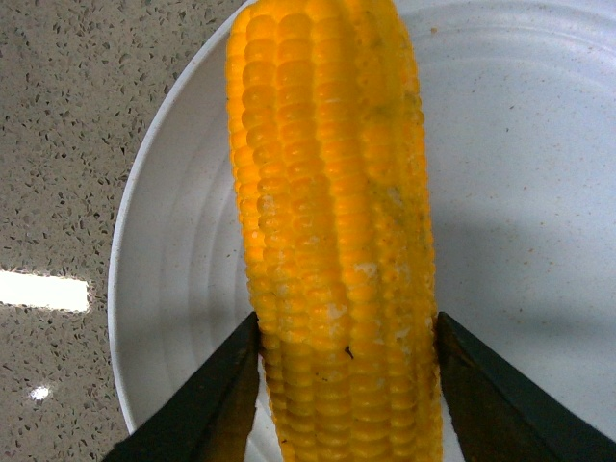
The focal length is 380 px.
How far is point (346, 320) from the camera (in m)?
0.08
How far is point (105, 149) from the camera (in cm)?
13.8
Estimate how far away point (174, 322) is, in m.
0.12
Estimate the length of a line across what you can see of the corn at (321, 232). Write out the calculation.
Physical span ≈ 4.2 cm
Opposite edges: (244, 239), (430, 223)
Apparent span = sqrt((430 - 244)^2 + (239 - 223)^2) = 187 px
